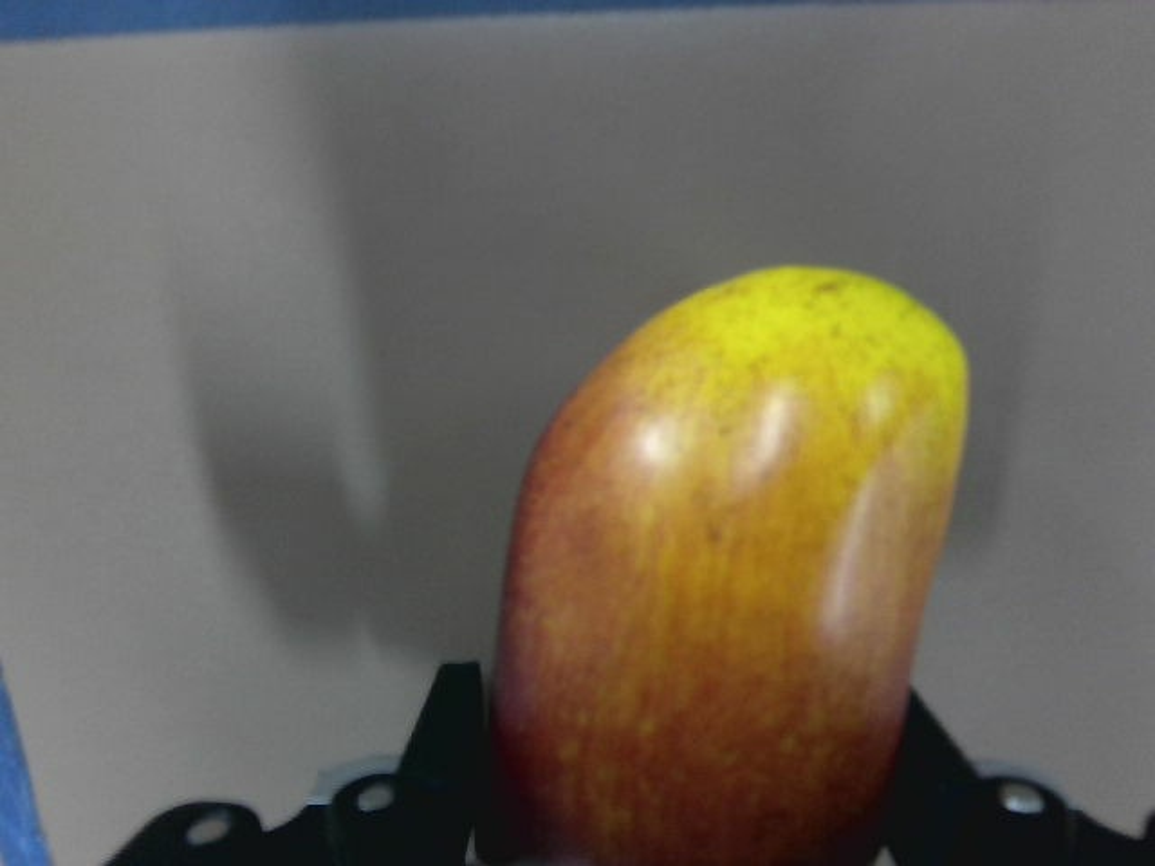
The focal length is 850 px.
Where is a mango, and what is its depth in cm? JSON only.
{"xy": [722, 578], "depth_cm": 11.1}
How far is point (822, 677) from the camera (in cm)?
11.3
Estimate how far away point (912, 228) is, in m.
0.149
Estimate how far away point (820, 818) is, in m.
0.116
